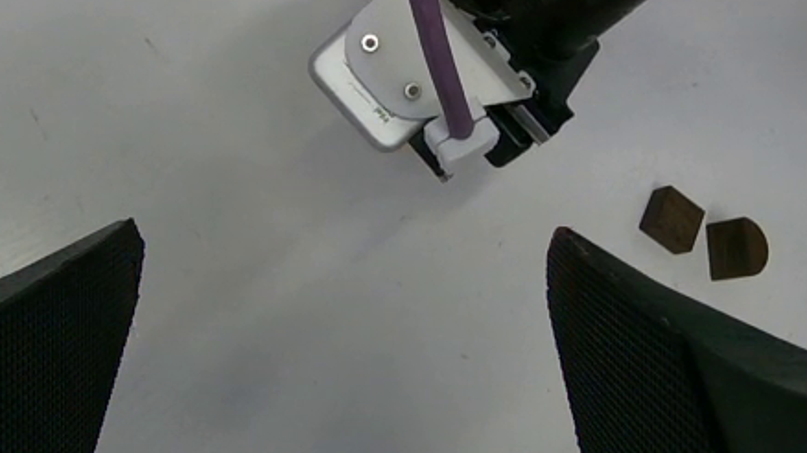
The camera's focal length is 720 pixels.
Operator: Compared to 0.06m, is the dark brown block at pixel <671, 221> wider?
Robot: nope
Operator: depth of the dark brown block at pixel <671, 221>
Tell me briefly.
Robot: 0.423m from the camera.
